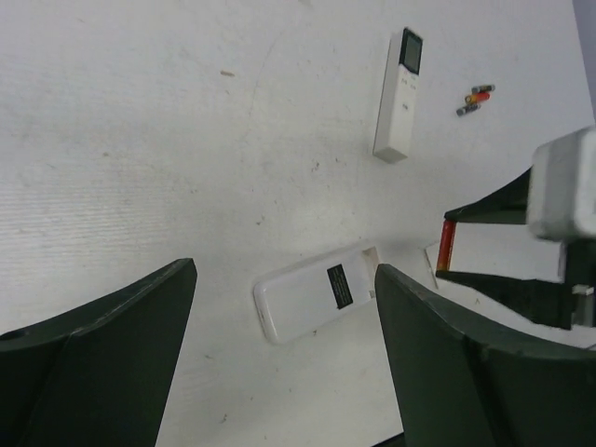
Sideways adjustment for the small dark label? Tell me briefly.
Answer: Just about 39 millimeters to the right.
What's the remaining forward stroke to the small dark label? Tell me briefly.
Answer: Approximately 90 millimeters.
